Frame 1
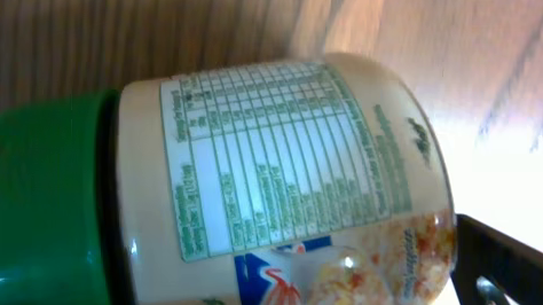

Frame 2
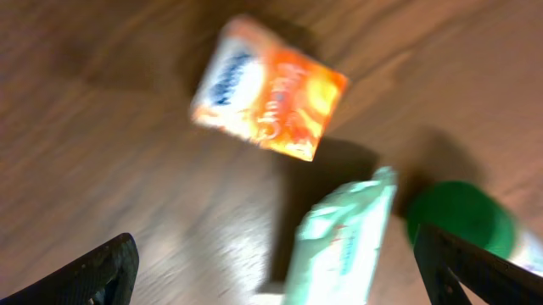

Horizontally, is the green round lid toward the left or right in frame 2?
Right
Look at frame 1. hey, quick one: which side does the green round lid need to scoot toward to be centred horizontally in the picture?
Right
